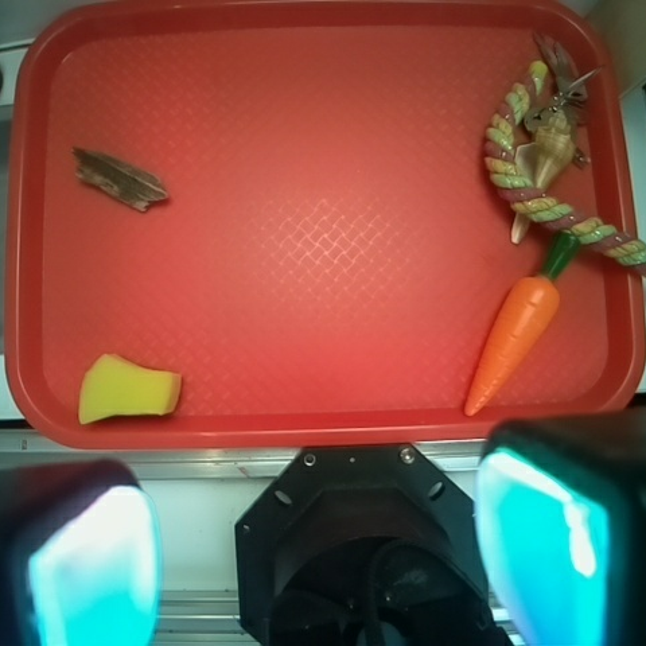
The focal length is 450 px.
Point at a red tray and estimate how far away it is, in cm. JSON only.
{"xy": [315, 54], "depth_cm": 30.1}
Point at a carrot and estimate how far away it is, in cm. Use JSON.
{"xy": [516, 342], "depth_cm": 26.8}
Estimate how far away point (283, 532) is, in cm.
25.8
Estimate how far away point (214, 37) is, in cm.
30.1
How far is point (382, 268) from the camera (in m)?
0.291
